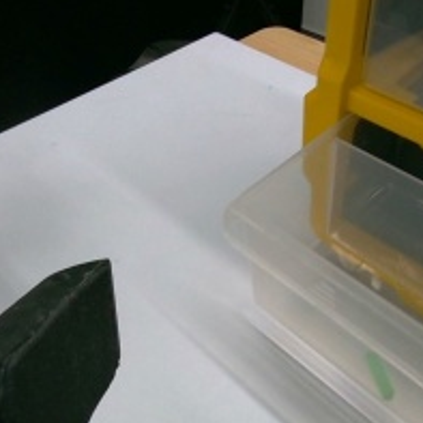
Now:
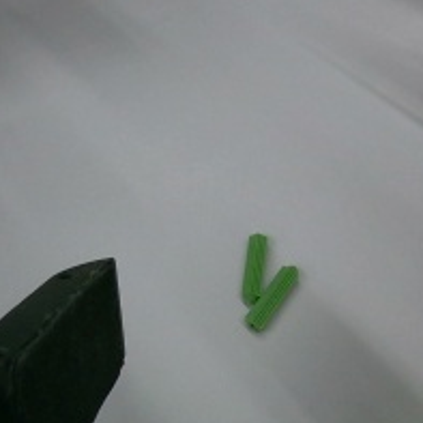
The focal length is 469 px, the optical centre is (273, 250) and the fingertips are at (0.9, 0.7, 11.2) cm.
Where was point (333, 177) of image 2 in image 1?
out of view
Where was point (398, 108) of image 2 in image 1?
[219, 365]
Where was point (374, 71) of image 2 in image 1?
[205, 331]
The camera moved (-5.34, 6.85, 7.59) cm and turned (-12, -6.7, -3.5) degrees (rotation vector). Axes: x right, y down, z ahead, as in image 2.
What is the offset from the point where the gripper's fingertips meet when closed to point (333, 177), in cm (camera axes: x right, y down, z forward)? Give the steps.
Match in image 1: out of view, so can't triangulate
Depth: about 18.3 cm
Right of the camera = (x - centre x) * depth / focal length = (333 - 273) * 18.3 / 469 = 2.3 cm
Down from the camera = (y - centre y) * depth / focal length = (177 - 250) * 18.3 / 469 = -2.8 cm
Offset = (right, down, depth) - fingertips = (2.3, -2.8, 18.3) - (0.9, 0.7, 11.2) = (1.4, -3.5, 7.1) cm
Is that point where the fingertips would close? no
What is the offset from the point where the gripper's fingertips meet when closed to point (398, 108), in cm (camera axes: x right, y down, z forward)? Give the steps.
Match in image 1: (219, 365)
Lens distortion: small
Corrected for the turn = (219, 365) rotated by (12, 6.7, 3.5) degrees = (271, 262)
Parallax in y = 262 - 108 = 154 px
Pixels from centre = 262 - 250 = 12 px
Depth = (focal length * move down - pixels from centre * move ahead) / parallax = (469 * 6.85 - 12 * 7.59) / 154 = (3212.65 - 91.08) / 154 = 3121.57 / 154 = 20.3 cm
Right of the camera = (x - centre x) * depth / focal length = (398 - 273) * 20.3 / 469 = 5.4 cm
Down from the camera = (y - centre y) * depth / focal length = (108 - 250) * 20.3 / 469 = -6.1 cm
Offset = (right, down, depth) - fingertips = (5.4, -6.1, 20.3) - (0.9, 0.7, 11.2) = (4.5, -6.8, 9.1) cm
Is that point where the fingertips would close? no
